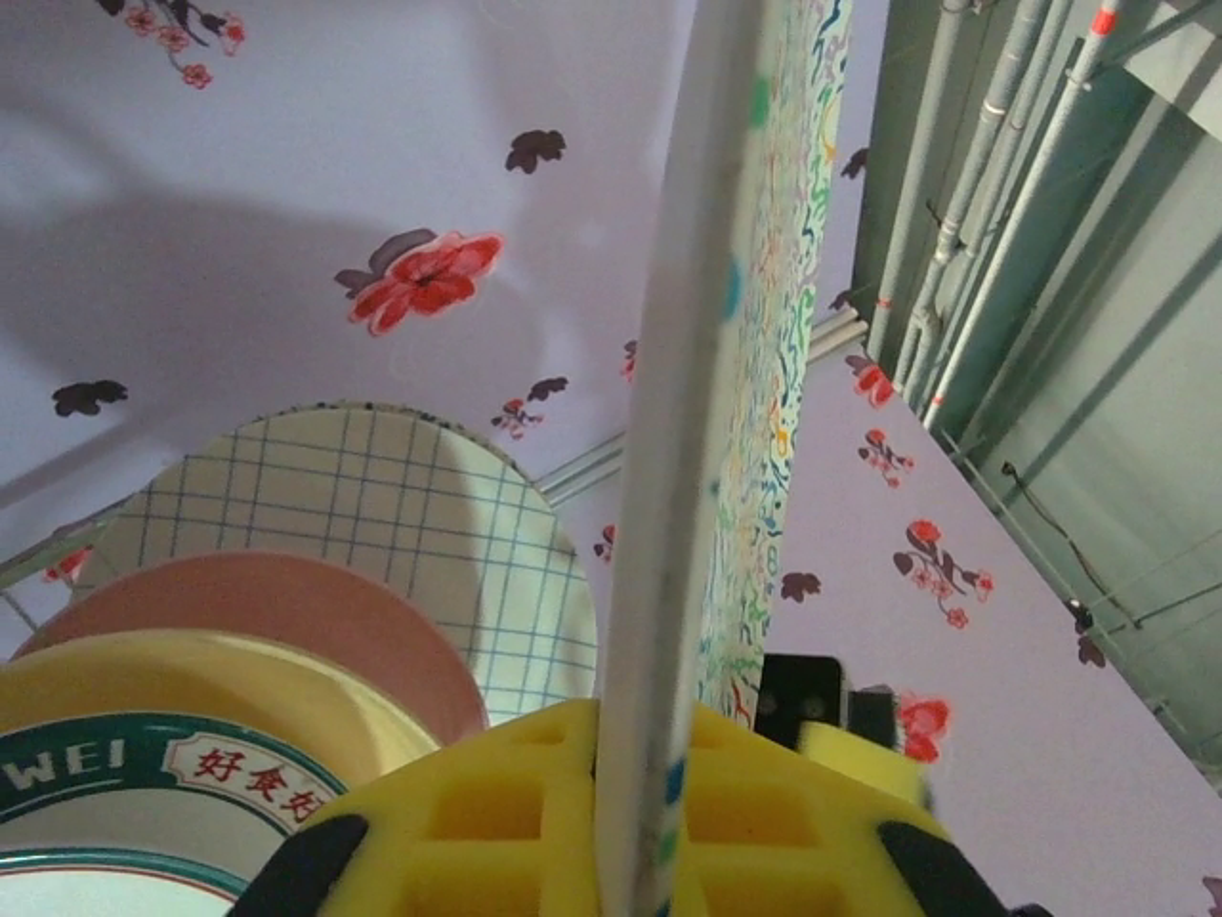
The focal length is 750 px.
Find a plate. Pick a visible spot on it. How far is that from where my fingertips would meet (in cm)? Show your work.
Where the fingertips would meet: pixel (619, 692), depth ≈ 9.5 cm
Plate: pixel (371, 488), depth ≈ 37.4 cm
Ahead = object depth − fingertip depth = 37.4 − 9.5 = 27.9 cm
Right of the fingertips ≈ -12.1 cm
Down from the fingertips ≈ -1.5 cm
Total distance = √(ahead² + right² + down²) = √(27.9² + (-12.1)² + (-1.5)²) = 30.4 cm
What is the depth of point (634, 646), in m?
0.063
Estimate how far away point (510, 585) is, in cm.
39.6
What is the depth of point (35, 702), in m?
0.212
